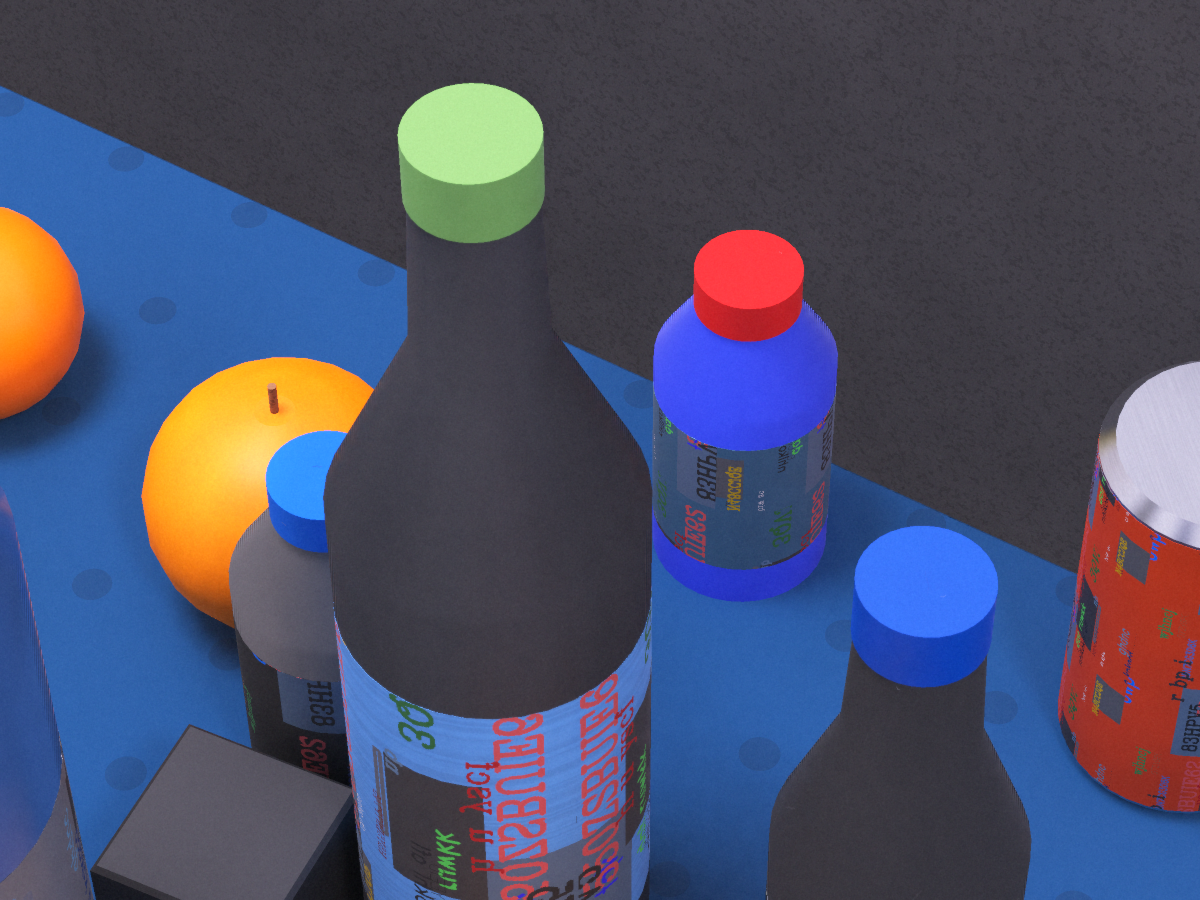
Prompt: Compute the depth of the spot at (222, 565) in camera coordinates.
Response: That's 97cm.

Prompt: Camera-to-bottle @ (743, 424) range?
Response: It's 96cm away.

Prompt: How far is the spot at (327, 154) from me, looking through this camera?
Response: Looks like 155cm.

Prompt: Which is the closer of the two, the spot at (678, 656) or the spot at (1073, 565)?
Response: The spot at (678, 656) is nearer.

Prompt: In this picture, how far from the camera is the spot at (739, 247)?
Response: It's 96cm away.

